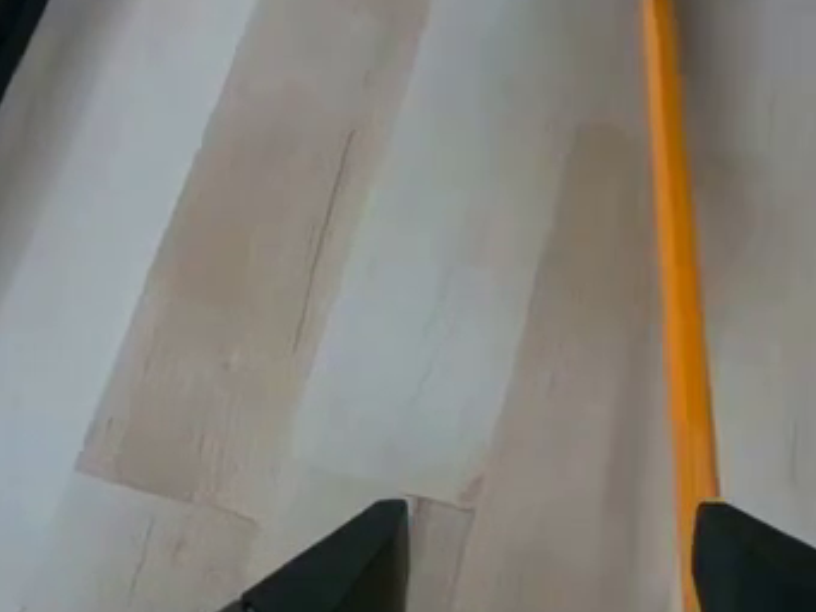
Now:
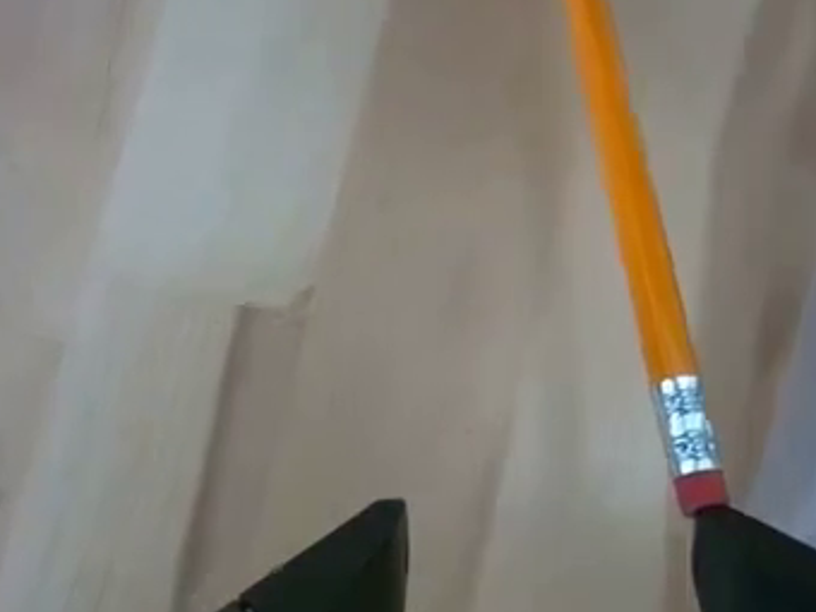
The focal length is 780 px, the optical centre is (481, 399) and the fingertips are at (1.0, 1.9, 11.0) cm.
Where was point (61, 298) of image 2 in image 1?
[261, 486]
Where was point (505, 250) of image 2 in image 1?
[653, 451]
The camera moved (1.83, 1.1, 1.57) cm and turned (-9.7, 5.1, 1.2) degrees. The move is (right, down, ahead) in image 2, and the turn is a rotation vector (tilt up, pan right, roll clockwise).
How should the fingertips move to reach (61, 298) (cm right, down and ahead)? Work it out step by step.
In image 1: (261, 486)
Lens distortion: small
Without the rotation = (261, 486) rotated by (9.7, -5.1, -1.2) degrees = (186, 360)
Shift in x = 186 − 61 = 125 px
Pixels from centre = 186 − 481 = -295 px
Depth = (focal length × move right − pixels from centre × move ahead) ÷ shift = (780 × 1.83 − (-295) × 1.57) ÷ 125 = (1427.4 − (-463.15)) ÷ 125 = 1890.55 ÷ 125 = 15.1 cm
Right of the camera = (x − centre x) × depth ÷ focal length = (61 − 481) × 15.1 ÷ 780 = -8.1 cm
Down from the camera = (y − centre y) × depth ÷ focal length = (298 − 399) × 15.1 ÷ 780 = -2.0 cm
From the fingertips = (right, down, depth) − fingertips = (-8.1, -2.0, 15.1) − (1.0, 1.9, 11.0) = (-9.1, -3.9, 4.1) cm
Would the fingertips close on that exact spot? no
